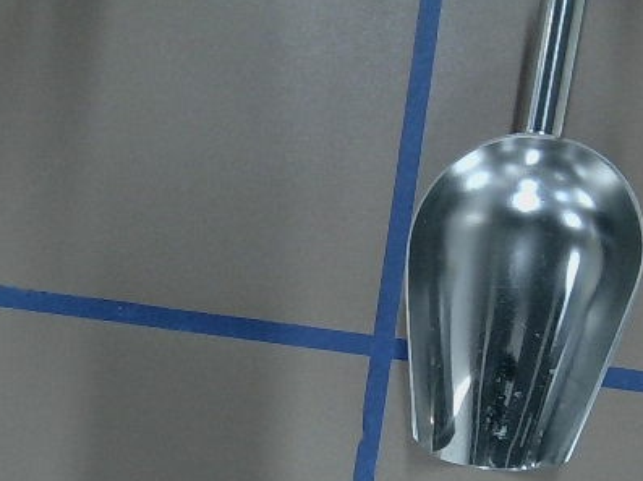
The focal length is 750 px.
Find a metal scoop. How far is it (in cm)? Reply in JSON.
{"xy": [527, 238], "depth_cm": 30.4}
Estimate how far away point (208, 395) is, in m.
0.349
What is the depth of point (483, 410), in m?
0.322
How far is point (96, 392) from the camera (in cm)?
35.0
